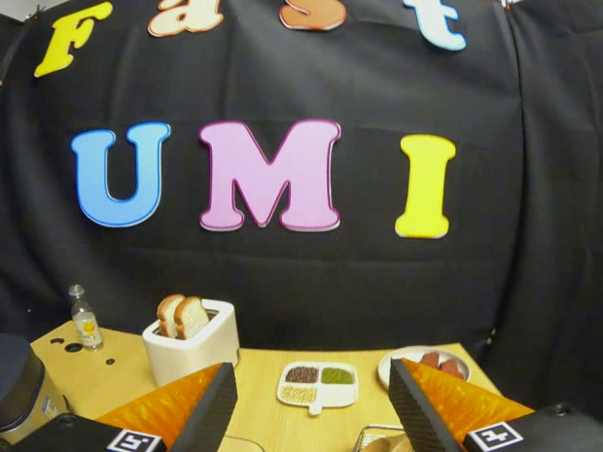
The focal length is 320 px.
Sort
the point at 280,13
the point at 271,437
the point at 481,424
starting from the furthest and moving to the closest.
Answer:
the point at 280,13, the point at 271,437, the point at 481,424

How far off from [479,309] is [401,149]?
63.3 centimetres

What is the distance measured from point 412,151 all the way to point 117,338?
1037 mm

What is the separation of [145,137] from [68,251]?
471mm

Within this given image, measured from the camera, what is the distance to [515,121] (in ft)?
2.68

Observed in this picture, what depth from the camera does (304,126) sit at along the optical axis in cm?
77.0

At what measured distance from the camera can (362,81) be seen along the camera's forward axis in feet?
2.55

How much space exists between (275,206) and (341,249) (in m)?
0.21

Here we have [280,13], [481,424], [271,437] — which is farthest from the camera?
[280,13]

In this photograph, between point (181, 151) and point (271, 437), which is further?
point (181, 151)

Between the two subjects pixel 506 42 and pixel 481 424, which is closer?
pixel 481 424

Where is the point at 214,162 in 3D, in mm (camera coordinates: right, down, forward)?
(-224, -184, 765)

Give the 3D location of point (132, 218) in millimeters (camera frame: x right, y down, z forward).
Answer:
(-471, -25, 778)

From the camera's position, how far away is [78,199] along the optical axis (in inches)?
29.96

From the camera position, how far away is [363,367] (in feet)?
2.03

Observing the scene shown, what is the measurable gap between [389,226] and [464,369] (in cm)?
46.0

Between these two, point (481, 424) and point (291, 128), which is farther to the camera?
point (291, 128)

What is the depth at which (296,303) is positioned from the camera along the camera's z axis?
0.81m

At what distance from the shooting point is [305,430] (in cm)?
42.7

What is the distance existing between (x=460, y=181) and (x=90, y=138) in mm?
1111

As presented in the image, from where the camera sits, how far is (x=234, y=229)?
0.79 metres

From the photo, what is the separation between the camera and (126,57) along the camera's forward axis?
721 mm

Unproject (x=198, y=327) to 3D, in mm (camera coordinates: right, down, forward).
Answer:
(-196, 218, 541)
